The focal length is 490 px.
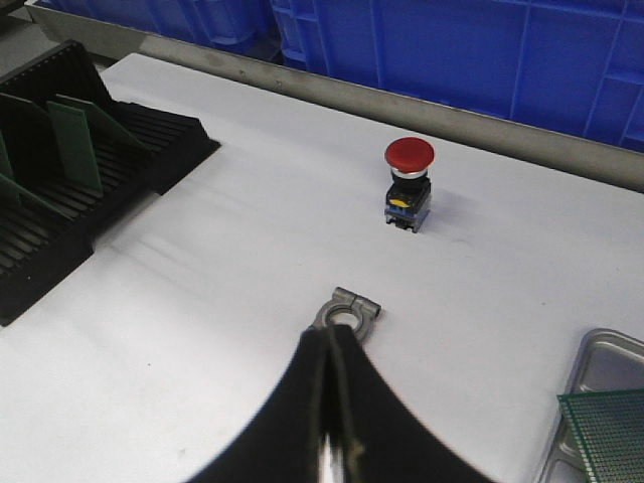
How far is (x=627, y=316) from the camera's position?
14.10 inches

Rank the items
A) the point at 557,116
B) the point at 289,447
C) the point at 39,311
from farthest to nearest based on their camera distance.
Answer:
the point at 557,116 > the point at 39,311 > the point at 289,447

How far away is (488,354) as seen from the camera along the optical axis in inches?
13.77

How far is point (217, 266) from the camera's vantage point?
431 millimetres

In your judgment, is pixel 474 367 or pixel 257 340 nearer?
pixel 474 367

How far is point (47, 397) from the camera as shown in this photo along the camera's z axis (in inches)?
14.24

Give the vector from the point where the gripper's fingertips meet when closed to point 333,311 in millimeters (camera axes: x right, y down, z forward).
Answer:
(8, 30, 262)

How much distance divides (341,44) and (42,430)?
428mm

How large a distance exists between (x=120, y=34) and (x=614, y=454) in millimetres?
745

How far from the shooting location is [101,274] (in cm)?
43.8

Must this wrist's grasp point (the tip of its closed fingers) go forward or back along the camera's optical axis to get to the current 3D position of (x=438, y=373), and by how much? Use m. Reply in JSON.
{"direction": "forward", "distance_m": 0.227}

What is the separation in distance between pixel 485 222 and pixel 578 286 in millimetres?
89

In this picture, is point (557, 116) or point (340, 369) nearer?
point (340, 369)

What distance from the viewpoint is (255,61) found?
23.58 inches

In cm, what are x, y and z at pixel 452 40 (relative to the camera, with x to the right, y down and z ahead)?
(11.8, -16.7, 44.1)

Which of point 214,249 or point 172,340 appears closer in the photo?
point 172,340

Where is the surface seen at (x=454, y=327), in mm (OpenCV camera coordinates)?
(100, 72, 367)

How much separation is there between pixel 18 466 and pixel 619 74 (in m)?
0.514

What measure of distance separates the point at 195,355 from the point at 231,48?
405 millimetres

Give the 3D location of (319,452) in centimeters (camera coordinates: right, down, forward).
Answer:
(0.0, 3.1, 6.9)

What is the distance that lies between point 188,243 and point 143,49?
393mm

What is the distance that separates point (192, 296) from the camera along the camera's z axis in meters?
0.411

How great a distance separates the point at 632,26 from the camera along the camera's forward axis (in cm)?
35.2

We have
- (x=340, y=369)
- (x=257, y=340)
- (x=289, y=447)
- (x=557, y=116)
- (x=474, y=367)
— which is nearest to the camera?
(x=289, y=447)

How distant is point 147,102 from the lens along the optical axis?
62.6cm

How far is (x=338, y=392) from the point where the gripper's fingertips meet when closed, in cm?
3.1

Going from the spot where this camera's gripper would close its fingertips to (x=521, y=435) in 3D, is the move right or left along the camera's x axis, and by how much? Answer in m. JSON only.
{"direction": "right", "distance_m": 0.123}
